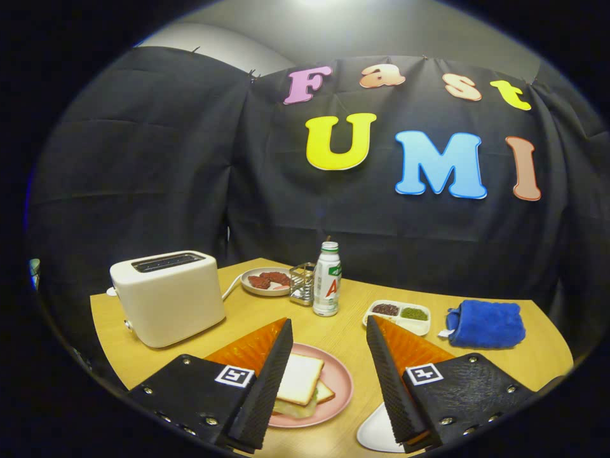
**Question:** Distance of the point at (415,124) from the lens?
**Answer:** The camera is 58 centimeters from the point at (415,124).

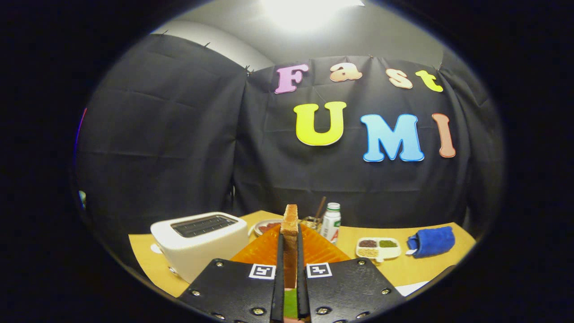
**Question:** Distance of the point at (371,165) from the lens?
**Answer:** The camera is 61 centimeters from the point at (371,165).

